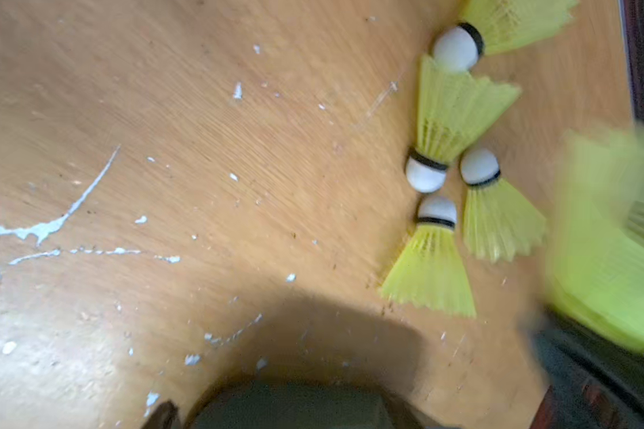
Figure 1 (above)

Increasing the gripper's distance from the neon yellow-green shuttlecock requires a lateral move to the left.
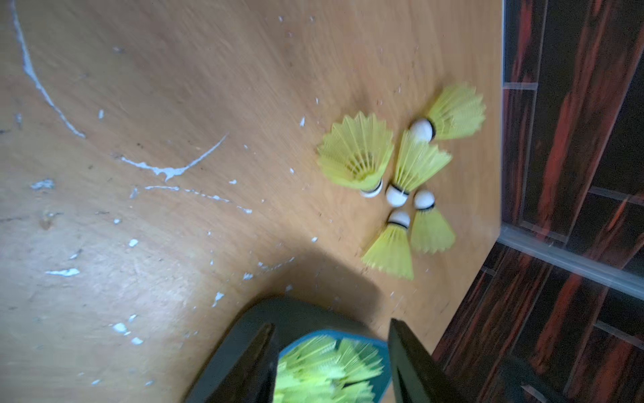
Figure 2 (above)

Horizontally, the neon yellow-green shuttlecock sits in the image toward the right.
